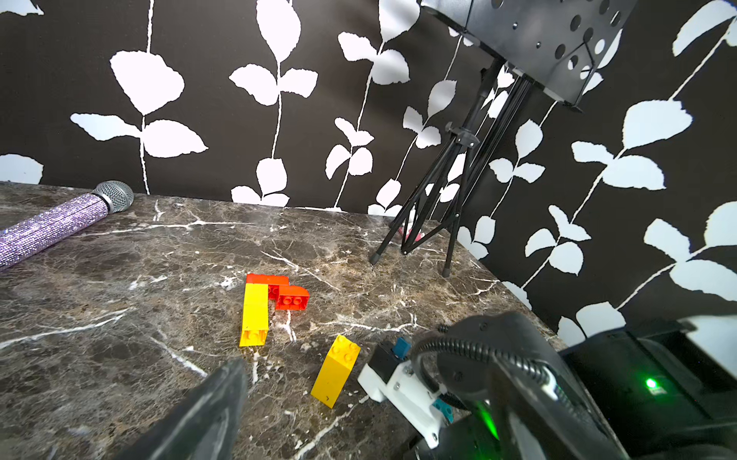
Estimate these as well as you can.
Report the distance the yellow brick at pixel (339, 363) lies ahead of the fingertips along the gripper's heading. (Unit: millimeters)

128 mm in the pointing direction.

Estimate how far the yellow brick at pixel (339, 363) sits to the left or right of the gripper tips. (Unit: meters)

Probably 0.025 m to the left.

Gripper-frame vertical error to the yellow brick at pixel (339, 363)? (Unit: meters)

Move the gripper 0.172 m down.

